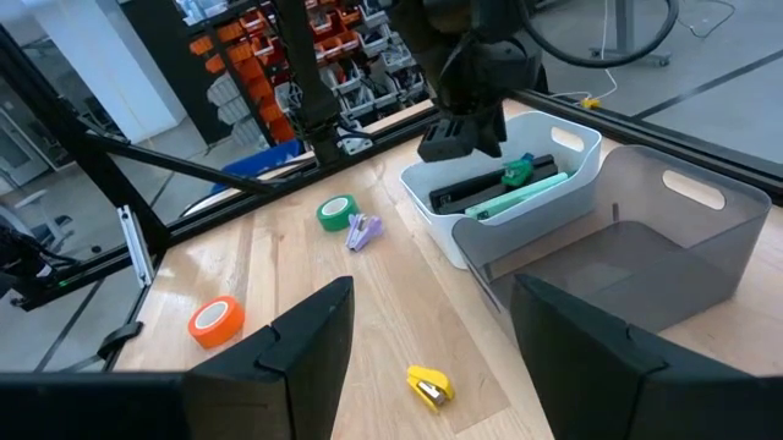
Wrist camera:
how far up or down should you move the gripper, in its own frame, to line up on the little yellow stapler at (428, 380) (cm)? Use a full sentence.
In the tool frame, the vertical correction needed to align with the little yellow stapler at (428, 380) is 17.2cm down.
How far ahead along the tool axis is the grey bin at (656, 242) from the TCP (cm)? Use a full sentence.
In the gripper's forward direction, the gap from the tips to the grey bin at (656, 242) measures 23.8cm.
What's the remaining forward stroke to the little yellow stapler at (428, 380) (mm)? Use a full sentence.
The axial distance from the jaws to the little yellow stapler at (428, 380) is 154mm.
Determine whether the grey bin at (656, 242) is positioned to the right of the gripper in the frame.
yes
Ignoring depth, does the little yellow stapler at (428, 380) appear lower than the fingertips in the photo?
Yes.
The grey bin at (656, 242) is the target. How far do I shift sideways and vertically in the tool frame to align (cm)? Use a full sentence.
The sideways and vertical offset from the gripper's axis to the grey bin at (656, 242) is 23.1cm right and 8.9cm down.
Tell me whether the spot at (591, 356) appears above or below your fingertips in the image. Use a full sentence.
In the image, the spot at (591, 356) is below the fingertips.
